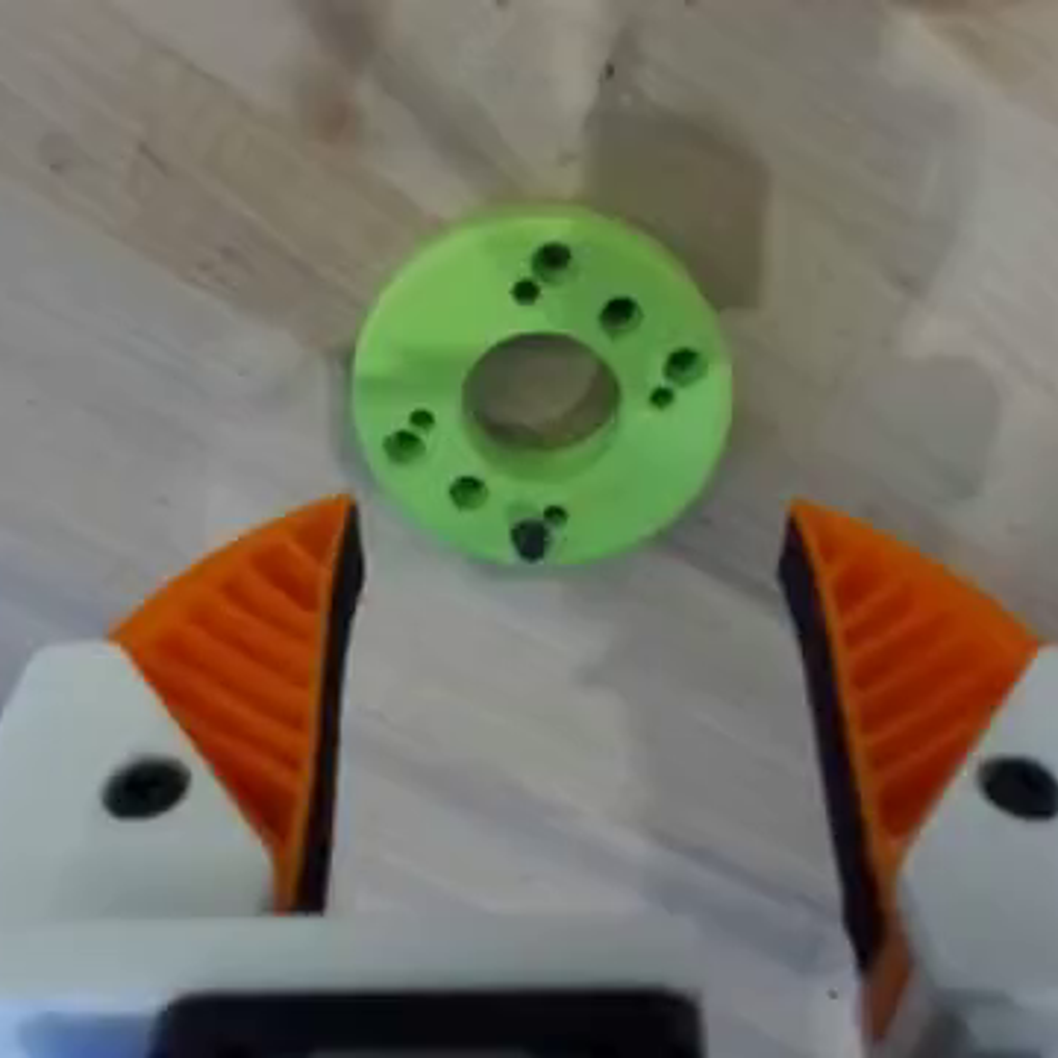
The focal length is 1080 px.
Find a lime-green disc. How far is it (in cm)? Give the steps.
Location: (548, 268)
Edge pixels: (354, 384), (730, 384)
Size in the image = 730 - 354 = 376 px
Physical size: about 8.4 cm
Distance = focal length * physical size / size in the image = 1080 * 8.4 / 376 = 24.1 cm
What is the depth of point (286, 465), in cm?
26.9
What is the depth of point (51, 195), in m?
0.237
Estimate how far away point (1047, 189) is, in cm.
24.3
